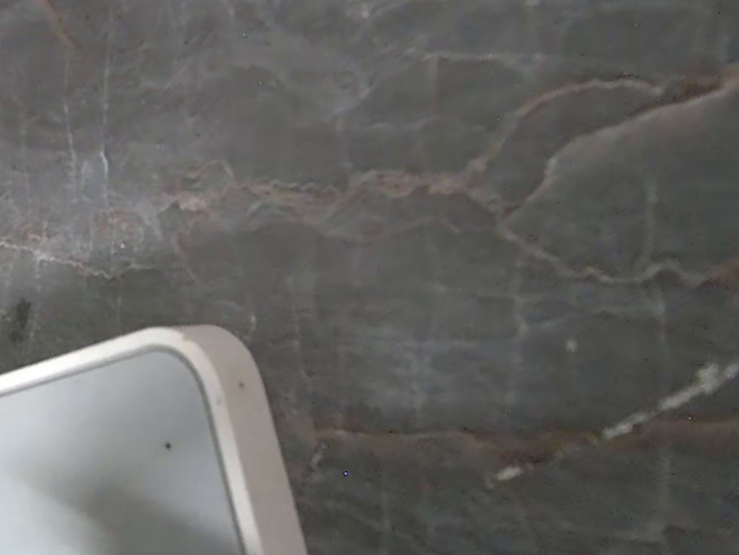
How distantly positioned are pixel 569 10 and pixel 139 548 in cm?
10.0

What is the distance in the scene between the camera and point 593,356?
0.382 feet

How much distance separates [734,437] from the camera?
0.114 meters

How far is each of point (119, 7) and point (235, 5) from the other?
0.081 ft

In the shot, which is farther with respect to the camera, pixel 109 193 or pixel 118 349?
pixel 109 193

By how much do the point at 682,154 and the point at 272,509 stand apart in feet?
0.244

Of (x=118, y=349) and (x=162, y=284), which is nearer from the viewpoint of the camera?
(x=118, y=349)

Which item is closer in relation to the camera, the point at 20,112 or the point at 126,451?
the point at 126,451

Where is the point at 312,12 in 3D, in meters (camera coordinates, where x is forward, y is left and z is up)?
(0.123, 0.011, 0.043)

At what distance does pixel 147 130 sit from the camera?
12.6 cm

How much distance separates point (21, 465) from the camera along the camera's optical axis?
0.335 feet

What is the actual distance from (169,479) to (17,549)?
31mm

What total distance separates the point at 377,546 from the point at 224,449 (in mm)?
34

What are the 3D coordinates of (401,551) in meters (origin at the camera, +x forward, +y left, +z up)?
(0.119, -0.004, -0.042)

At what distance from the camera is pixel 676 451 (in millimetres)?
115

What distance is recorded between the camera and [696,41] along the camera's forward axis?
0.117 metres

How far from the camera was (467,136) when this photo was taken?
0.392ft

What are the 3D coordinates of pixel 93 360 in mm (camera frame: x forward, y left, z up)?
(101, 43, -13)

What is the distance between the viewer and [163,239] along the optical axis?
125 mm

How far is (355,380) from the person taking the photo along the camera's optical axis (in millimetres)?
120

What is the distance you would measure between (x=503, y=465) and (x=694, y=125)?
52mm
